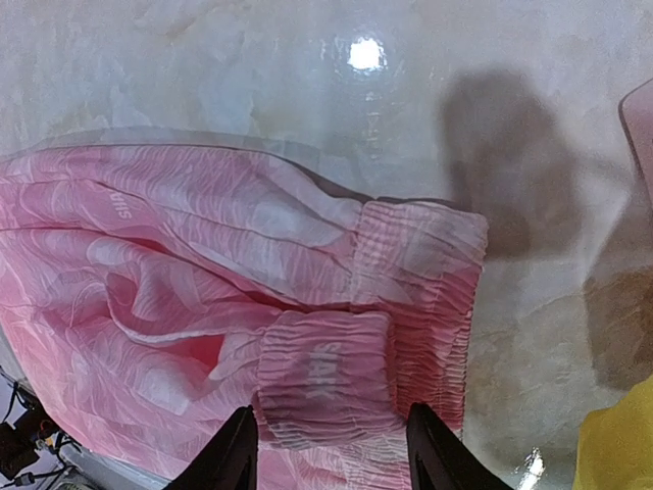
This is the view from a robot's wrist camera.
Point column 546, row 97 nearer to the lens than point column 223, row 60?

Yes.

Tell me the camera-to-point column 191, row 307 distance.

13.5 cm.

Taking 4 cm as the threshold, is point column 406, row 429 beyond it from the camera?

Yes.

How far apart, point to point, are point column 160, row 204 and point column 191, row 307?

4.4 cm.

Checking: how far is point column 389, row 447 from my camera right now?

11.9 cm.

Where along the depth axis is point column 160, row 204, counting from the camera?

12.7 cm.

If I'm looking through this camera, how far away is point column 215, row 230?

12.2 cm.

